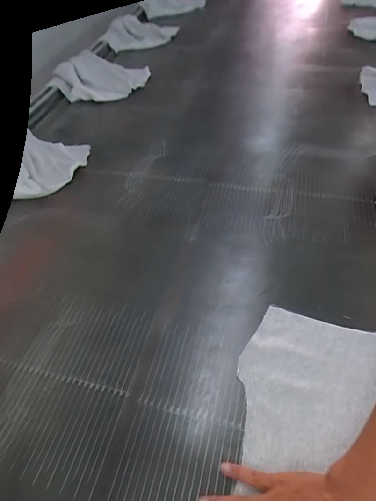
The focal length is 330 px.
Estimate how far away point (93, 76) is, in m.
1.122
